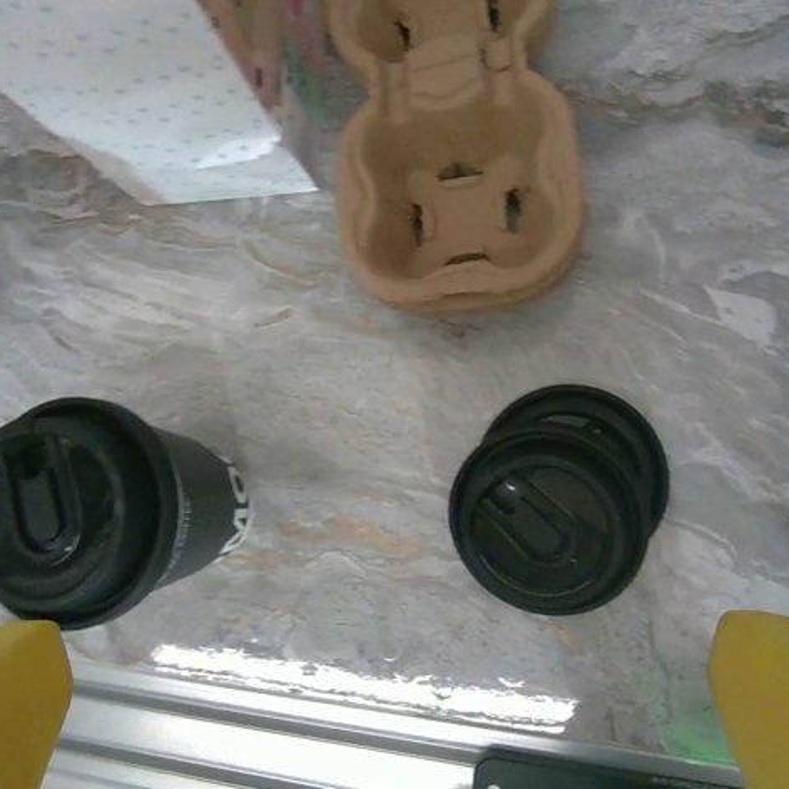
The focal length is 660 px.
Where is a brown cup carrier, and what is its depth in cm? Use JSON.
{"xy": [460, 199], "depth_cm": 32.3}
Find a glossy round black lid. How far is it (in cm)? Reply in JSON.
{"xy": [64, 492], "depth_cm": 23.7}
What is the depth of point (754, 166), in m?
0.315
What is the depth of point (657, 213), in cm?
32.2
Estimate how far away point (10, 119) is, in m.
0.425
